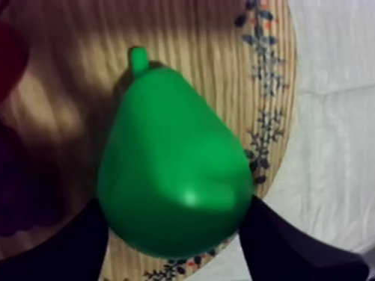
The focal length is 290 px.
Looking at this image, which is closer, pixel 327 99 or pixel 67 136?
pixel 67 136

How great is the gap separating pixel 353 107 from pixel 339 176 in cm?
6.0

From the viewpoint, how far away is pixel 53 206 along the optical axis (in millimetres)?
147

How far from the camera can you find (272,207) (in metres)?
0.213

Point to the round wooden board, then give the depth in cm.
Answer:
(68,98), 14.8 cm

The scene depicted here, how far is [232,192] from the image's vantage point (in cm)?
11.8

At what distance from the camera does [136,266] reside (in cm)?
18.7

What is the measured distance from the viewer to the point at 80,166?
0.522 feet

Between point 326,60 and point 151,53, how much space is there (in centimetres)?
12.8

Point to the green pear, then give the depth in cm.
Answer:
(173, 173), 11.1 cm

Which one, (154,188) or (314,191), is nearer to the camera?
(154,188)

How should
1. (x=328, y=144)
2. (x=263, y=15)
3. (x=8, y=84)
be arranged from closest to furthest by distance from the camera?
1. (x=8, y=84)
2. (x=263, y=15)
3. (x=328, y=144)

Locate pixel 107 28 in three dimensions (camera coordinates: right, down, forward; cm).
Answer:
(-4.2, -6.0, 14.2)

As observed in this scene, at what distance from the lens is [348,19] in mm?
184

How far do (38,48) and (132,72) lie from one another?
0.054 metres

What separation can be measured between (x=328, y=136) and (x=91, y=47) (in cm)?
18.1

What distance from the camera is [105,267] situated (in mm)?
183

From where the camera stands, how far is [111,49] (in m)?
0.148

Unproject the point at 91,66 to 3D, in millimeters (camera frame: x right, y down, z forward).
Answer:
(-51, -40, 147)
